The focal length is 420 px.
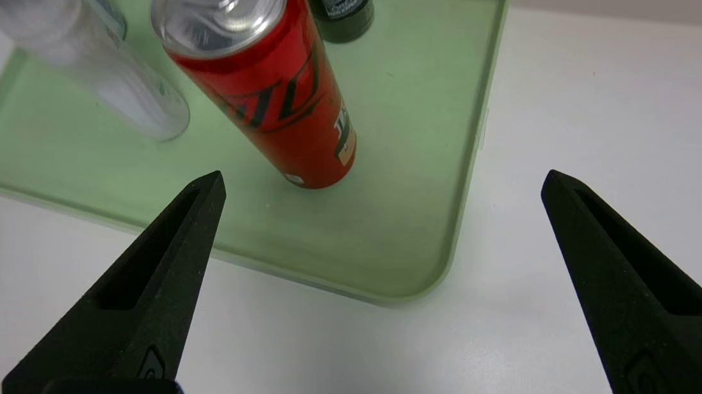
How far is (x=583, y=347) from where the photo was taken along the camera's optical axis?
0.755 ft

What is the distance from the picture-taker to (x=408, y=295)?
0.25 metres

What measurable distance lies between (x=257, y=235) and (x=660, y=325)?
235mm

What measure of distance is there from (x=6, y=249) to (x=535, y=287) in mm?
369

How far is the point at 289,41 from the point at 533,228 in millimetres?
184

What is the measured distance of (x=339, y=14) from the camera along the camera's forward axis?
0.915 ft

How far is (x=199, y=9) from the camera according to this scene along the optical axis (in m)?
0.15

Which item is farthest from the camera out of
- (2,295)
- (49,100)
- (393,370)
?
(49,100)

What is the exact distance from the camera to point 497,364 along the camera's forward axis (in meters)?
0.23

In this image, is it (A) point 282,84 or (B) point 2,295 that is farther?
(B) point 2,295

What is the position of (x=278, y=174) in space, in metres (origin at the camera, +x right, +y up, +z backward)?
(-0.050, 0.016, -0.286)

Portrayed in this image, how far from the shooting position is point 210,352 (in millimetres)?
258

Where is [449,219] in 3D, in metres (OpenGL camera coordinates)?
(0.062, -0.014, -0.260)

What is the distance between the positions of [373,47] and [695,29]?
0.21 meters

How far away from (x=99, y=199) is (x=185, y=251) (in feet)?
0.85

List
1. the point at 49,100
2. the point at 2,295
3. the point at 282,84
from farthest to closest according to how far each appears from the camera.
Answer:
1. the point at 49,100
2. the point at 2,295
3. the point at 282,84

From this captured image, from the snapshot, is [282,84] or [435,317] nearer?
[282,84]

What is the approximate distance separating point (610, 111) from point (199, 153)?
28.1 cm

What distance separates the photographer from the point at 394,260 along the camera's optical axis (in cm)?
25.8

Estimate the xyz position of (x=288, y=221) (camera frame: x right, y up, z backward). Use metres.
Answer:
(-0.042, -0.017, -0.275)

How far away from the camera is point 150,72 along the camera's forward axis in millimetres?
265

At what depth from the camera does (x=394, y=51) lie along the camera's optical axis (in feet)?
0.99

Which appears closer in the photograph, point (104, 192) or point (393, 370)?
point (393, 370)
